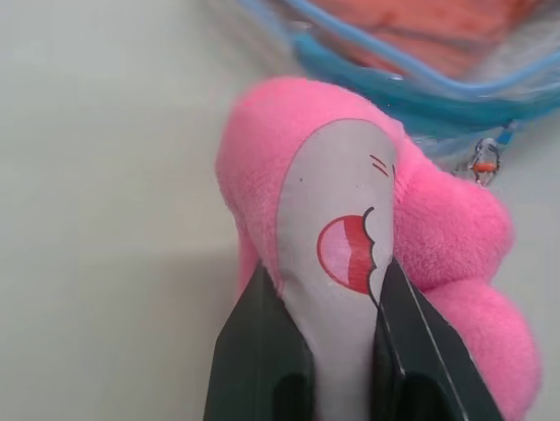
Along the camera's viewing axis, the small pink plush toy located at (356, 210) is 6.6 centimeters out.
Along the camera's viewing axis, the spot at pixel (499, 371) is 7.4 centimeters out.
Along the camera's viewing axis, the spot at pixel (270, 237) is 6.7 centimeters out.
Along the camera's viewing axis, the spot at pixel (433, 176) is 9.8 centimeters out.
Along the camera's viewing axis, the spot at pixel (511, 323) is 7.8 centimeters out.
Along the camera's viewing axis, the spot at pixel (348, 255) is 6.3 centimeters out.
